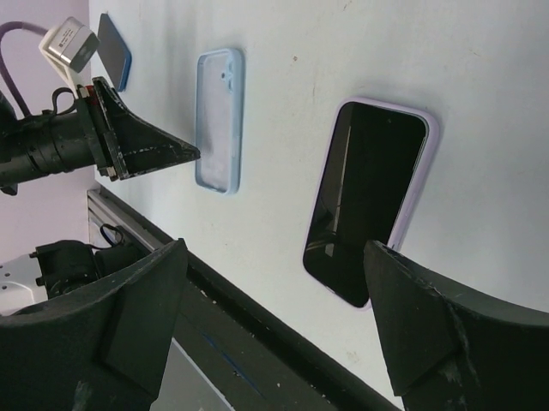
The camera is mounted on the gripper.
[request] Please find the distance between the blue case near (220,73) and the gripper's fingertips.
A. 11.6 cm B. 42.5 cm C. 17.9 cm D. 27.6 cm
[reply] D.
[request] Is the phone near (383,143) on the gripper's line, within 3 cm?
A. No B. Yes
[reply] A.
[request] Robot self-check: advance 4 cm in gripper direction; still short of the phone near (383,143)?
A. Yes B. No
[reply] A.
